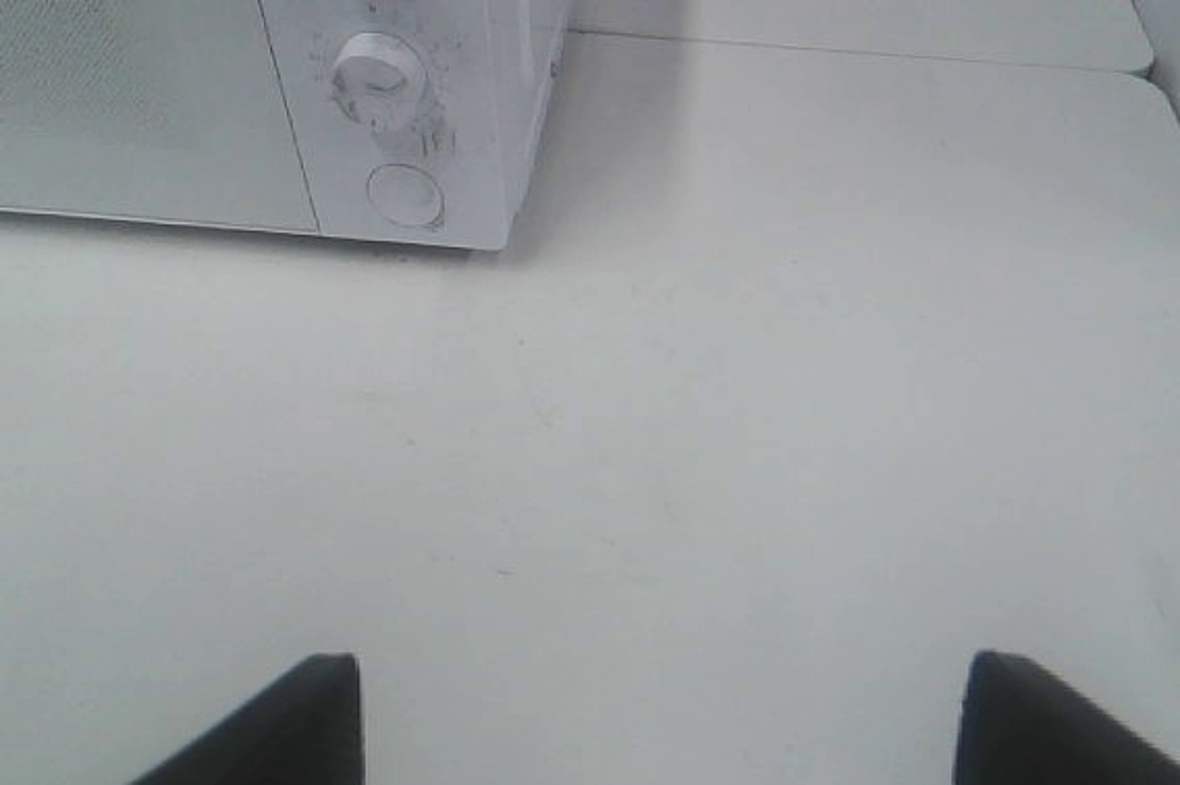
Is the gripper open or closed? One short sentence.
The gripper is open.
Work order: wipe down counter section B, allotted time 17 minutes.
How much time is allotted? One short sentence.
The allotted time is 17 minutes.
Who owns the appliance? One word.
Unknown
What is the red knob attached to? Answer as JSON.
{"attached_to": "front panel of a microwave-like appliance", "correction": "the knob is white, not red"}
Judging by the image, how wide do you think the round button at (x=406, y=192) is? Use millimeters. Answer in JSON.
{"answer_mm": 36}
